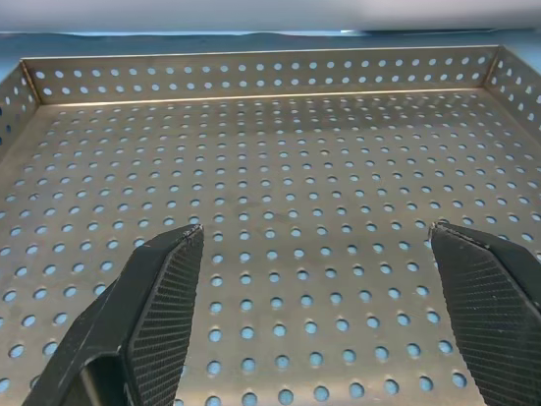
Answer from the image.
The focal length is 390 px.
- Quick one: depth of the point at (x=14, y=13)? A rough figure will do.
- 41 cm
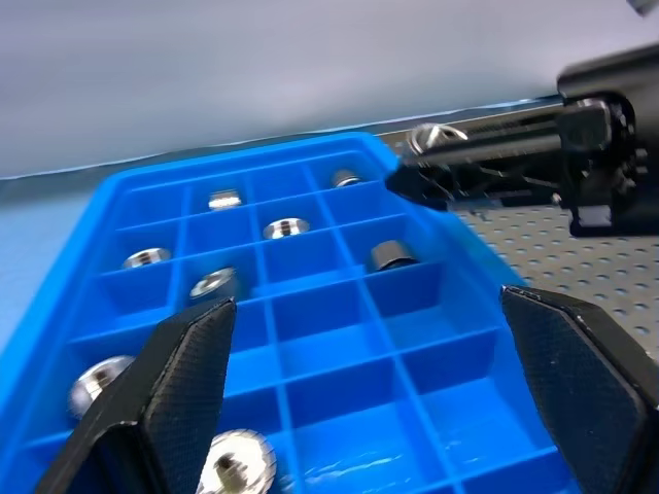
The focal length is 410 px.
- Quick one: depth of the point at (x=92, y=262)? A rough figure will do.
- 25 cm
